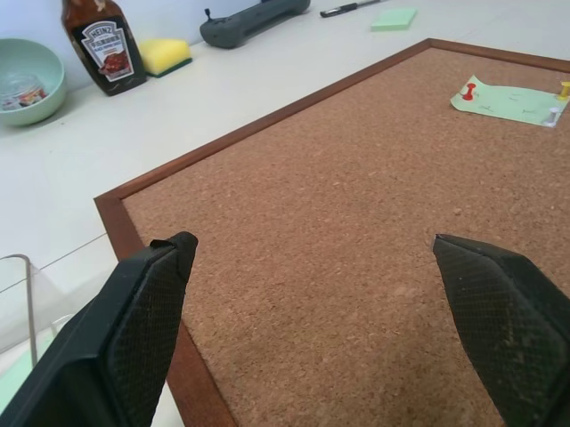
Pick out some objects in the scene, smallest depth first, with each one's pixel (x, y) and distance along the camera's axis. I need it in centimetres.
1. cork board: [315, 294]; 17.6 cm
2. clear push pin: [550, 122]; 24.4 cm
3. green paper note: [529, 106]; 26.3 cm
4. yellow push pin: [565, 93]; 26.5 cm
5. barbecue sauce bottle: [98, 31]; 44.2 cm
6. light green bowl: [16, 55]; 45.7 cm
7. green sticky note pad: [399, 19]; 49.8 cm
8. yellow sponge: [160, 57]; 50.6 cm
9. black handheld device: [229, 32]; 53.7 cm

